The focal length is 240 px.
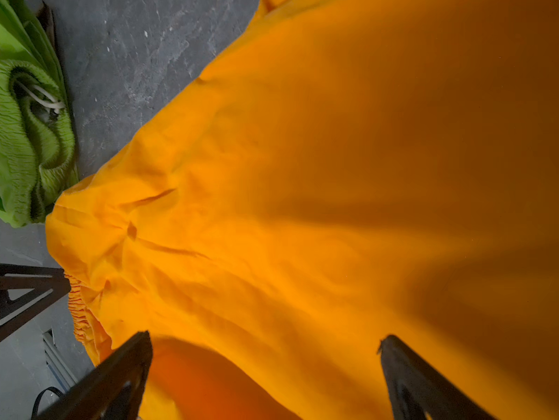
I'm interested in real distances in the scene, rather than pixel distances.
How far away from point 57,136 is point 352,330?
40.0cm

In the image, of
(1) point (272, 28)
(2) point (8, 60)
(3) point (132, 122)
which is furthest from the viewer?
(2) point (8, 60)

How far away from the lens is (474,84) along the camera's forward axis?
0.093 m

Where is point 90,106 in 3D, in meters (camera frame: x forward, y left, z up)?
(0.272, 0.228, 0.117)

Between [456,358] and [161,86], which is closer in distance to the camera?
[456,358]

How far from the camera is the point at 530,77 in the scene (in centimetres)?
8.6

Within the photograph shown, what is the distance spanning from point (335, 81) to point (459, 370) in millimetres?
127

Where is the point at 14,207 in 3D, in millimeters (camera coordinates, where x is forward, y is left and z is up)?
(311, 373, 3)

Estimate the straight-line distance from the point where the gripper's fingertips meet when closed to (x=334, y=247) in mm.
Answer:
52

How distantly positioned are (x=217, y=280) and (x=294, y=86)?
0.117 meters

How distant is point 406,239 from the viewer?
0.343ft

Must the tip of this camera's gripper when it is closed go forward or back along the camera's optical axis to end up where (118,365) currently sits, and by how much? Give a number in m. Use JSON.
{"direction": "back", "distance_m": 0.022}

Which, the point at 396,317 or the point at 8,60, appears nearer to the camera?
the point at 396,317

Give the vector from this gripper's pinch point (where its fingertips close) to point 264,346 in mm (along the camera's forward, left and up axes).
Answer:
(42, 3, -24)

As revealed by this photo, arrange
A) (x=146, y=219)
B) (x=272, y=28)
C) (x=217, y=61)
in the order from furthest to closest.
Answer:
1. (x=146, y=219)
2. (x=217, y=61)
3. (x=272, y=28)

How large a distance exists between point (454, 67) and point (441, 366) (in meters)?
0.113

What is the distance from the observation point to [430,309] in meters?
0.102

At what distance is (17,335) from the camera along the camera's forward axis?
1.706 ft

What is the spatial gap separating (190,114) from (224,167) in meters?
0.047

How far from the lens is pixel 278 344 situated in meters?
0.133

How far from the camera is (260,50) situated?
0.410 feet

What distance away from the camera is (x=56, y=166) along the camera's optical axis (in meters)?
0.296

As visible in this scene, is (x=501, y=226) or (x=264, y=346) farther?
(x=264, y=346)

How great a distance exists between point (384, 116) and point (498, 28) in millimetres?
42

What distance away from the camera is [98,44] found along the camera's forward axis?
0.246 m

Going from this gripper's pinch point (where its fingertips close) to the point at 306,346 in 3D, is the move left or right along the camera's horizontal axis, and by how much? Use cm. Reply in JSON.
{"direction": "right", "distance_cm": 2.0}

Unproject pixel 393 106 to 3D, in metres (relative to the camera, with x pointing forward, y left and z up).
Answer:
(0.104, -0.049, 0.042)
